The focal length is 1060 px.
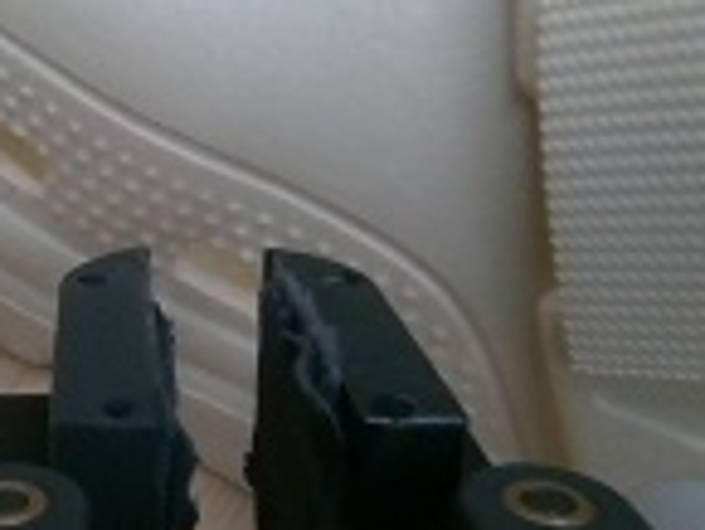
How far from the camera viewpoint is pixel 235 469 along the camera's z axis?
5.77 inches

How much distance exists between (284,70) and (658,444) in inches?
2.02

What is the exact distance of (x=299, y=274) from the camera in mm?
96

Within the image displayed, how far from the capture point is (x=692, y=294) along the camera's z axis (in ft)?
0.30

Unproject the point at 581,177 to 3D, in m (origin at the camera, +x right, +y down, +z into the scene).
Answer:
(0.021, -0.008, 0.109)

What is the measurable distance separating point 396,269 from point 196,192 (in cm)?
2.0

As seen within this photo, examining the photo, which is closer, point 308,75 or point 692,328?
point 692,328

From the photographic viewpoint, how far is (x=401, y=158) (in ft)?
0.34

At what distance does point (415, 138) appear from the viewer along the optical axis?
10.5 centimetres

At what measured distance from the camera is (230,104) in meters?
0.10

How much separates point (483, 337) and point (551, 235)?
11mm

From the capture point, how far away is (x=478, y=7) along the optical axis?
11.1 centimetres

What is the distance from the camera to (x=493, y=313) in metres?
0.10

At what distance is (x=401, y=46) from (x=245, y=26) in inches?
0.64

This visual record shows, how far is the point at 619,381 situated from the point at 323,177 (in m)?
0.03

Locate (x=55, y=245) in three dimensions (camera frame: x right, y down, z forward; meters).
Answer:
(-0.033, -0.002, 0.114)

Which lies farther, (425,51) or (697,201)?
(425,51)

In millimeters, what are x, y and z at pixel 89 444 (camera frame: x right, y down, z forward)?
(-19, 13, 74)

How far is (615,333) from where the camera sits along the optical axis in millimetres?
98
